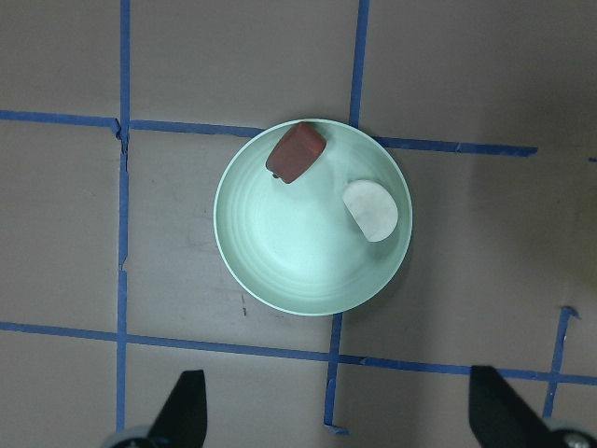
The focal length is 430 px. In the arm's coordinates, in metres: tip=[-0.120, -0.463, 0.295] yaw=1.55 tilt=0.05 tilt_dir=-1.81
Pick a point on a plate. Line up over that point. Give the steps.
Plate: at (293, 246)
Spot straight below the gripper: (328, 250)
Gap right in the image ≈ -0.037 m
Gap up in the image ≈ 0.005 m
Image right, in the arm's axes = (cos(yaw), sin(yaw)) = (cos(1.55), sin(1.55)) = (0.021, 1.000)
Image up, in the arm's axes = (-sin(yaw), cos(yaw)) = (-1.000, 0.021)
Move = gap right × image right + gap up × image up = -0.037 × (0.021, 1.000) + 0.005 × (-1.000, 0.021) = (-0.006, -0.037) m
New position = tip + move = (-0.120, -0.463) + (-0.006, -0.037) = (-0.126, -0.500) m
Distance to move = √((-0.006)² + (-0.037)²) = 0.037 m
Lined up already (within 0.02 m)? 0.037 ≥ 0.02, so no
